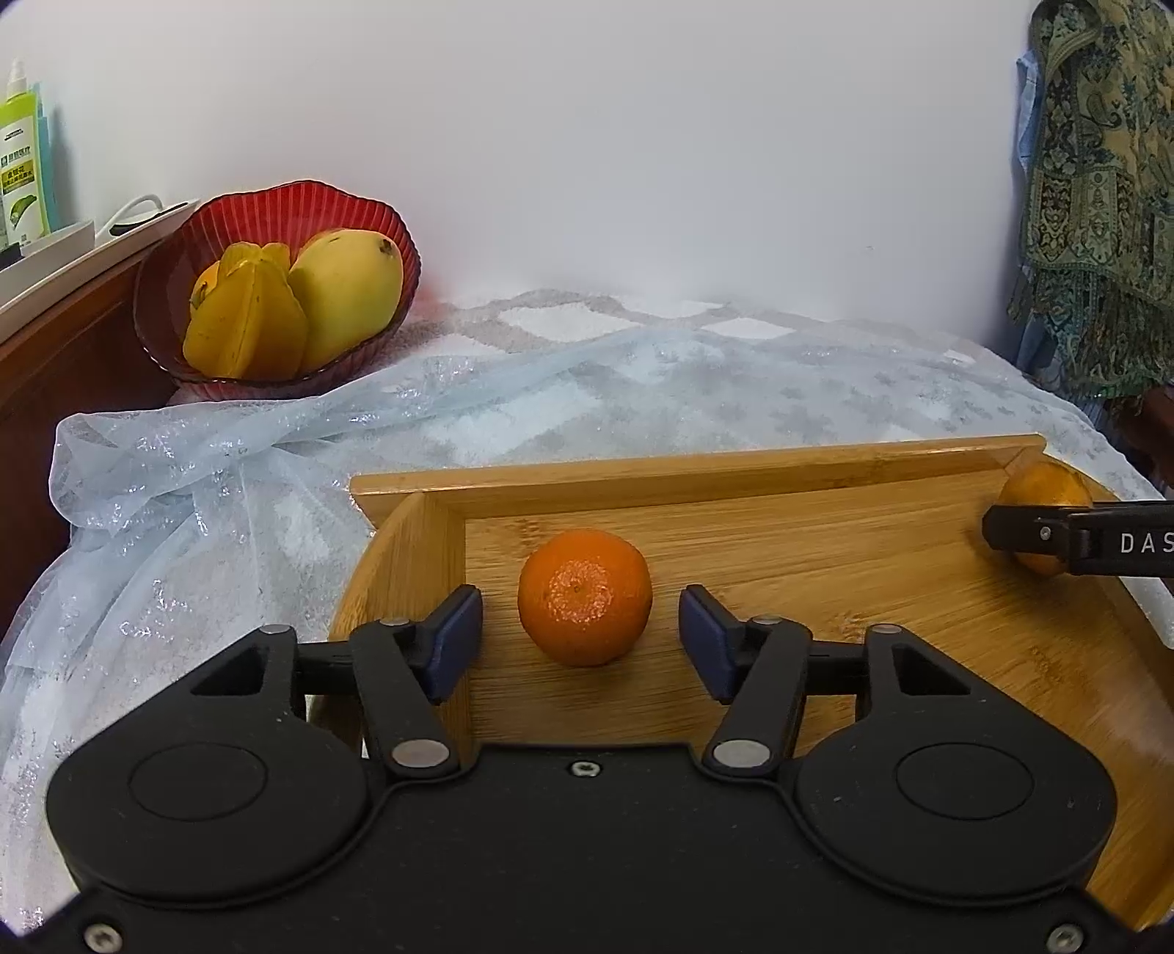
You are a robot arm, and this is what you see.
Prompt: Flicking between left and right images of a stereo camera here, which would appear to jump less: the small bright tangerine at 585,588 or the mango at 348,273?
Response: the mango

Prompt: If the mango is ranked as less distant from the camera than the small bright tangerine at 585,588, is that ranking wrong or correct?
Response: wrong

Prompt: After an up-down flip of the picture, where would the mango sit relative to the small bright tangerine at 585,588: left or right?
Response: left

Prompt: If an outpainting tool extended the scene outward past the mango, away from the small bright tangerine at 585,588, which border would grow, right or left?
Response: left

Prompt: To retreat from the wooden tray at 837,541, should a gripper at the image's centre head left or right in the picture?
Response: left

